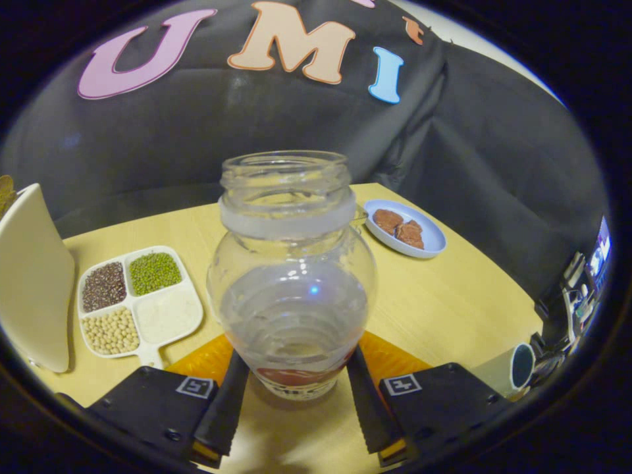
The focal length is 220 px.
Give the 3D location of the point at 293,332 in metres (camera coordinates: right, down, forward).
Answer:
(-0.007, 0.039, 0.069)

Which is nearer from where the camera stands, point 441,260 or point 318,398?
point 318,398

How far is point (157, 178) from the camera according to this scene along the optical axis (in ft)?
1.16

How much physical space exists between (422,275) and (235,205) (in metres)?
0.37

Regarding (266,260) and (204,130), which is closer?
(266,260)

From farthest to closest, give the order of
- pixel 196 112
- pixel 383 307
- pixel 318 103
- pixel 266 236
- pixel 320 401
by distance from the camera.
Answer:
pixel 318 103, pixel 196 112, pixel 383 307, pixel 320 401, pixel 266 236

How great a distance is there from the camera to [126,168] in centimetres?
28.8

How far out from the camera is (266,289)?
0.07m

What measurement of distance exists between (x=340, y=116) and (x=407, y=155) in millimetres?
416

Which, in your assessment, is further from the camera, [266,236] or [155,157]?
[155,157]

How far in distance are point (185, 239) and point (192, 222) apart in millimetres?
49

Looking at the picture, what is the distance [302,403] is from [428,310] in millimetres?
232

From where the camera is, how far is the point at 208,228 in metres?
0.30

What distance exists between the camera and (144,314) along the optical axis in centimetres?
14.6

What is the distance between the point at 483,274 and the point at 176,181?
73.5 centimetres

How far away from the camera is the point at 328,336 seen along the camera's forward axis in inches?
2.82

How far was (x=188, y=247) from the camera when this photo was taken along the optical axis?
0.26 m

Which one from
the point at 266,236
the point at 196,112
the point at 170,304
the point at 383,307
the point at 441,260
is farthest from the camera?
the point at 441,260

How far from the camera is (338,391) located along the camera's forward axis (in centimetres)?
15.4

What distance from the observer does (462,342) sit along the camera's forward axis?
221 millimetres

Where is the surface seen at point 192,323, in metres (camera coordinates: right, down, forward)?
(-0.114, 0.092, 0.162)

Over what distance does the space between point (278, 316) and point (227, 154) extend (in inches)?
18.60

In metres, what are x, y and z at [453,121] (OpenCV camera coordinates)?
(0.651, -0.622, 0.707)
